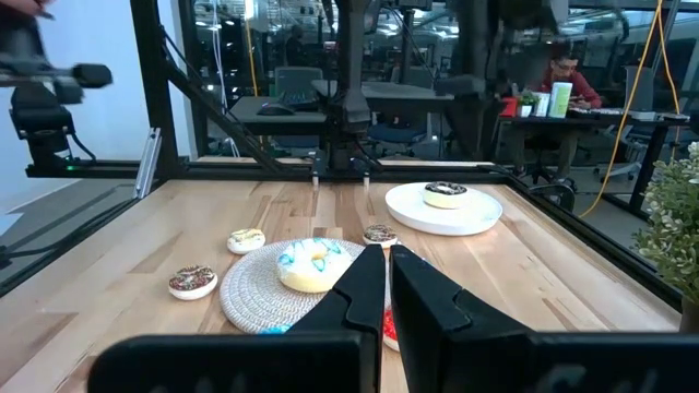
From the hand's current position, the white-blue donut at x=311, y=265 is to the left.
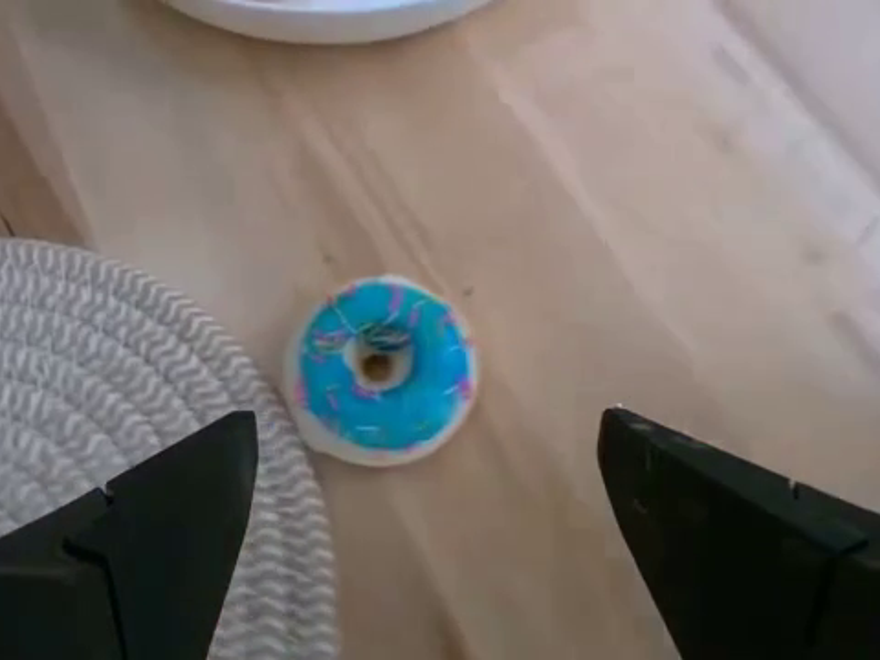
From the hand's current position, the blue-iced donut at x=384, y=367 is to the left.
